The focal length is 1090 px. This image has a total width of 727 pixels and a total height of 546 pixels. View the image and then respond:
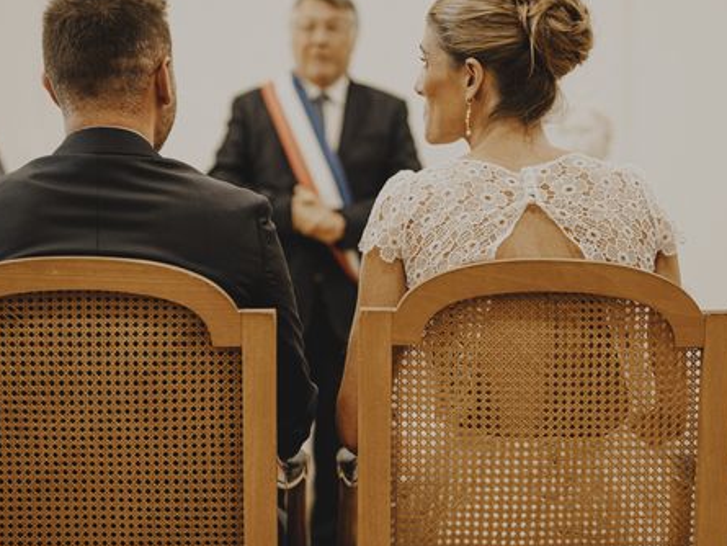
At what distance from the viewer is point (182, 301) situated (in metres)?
1.29

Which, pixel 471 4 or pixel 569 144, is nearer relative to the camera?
pixel 471 4

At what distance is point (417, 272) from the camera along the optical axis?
160 cm

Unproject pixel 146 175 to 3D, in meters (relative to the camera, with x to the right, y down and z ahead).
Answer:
(-0.29, -0.13, 1.48)

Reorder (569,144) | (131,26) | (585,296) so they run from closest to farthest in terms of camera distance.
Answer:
(585,296), (131,26), (569,144)

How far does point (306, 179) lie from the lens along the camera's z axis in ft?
10.4

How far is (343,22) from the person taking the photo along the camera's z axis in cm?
324

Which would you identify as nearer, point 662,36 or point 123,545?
point 123,545

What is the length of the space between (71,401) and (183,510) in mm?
196

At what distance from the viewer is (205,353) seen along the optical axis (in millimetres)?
1337

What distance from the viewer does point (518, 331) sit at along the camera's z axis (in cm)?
133

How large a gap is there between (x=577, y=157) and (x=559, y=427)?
1.54 ft

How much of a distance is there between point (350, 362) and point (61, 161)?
0.48 meters

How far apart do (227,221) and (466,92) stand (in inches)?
19.0

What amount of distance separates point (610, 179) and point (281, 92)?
5.87 ft

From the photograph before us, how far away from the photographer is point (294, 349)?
1.53 meters

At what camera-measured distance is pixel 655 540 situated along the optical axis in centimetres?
139

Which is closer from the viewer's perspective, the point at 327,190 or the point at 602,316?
the point at 602,316

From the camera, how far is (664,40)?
401 centimetres

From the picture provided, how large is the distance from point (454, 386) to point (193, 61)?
2.85m

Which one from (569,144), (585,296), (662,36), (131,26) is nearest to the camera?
(585,296)

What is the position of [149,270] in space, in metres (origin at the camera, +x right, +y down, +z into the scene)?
(-0.25, 0.00, 1.28)

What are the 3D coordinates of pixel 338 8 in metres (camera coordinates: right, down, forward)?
(-0.07, -0.77, 3.22)
